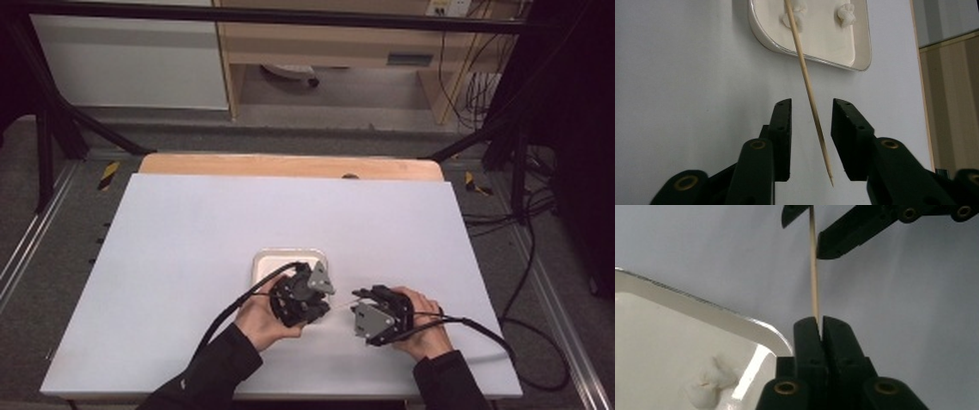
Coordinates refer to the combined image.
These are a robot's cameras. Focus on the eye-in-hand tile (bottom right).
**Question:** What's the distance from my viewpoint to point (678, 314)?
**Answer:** 0.18 m

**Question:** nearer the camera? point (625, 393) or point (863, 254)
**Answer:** point (625, 393)

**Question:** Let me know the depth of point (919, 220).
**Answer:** 0.20 m

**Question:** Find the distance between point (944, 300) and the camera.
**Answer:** 0.18 m

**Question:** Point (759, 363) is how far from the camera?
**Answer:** 0.17 m

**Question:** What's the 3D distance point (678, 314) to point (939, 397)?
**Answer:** 0.16 m

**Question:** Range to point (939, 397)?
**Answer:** 0.16 m

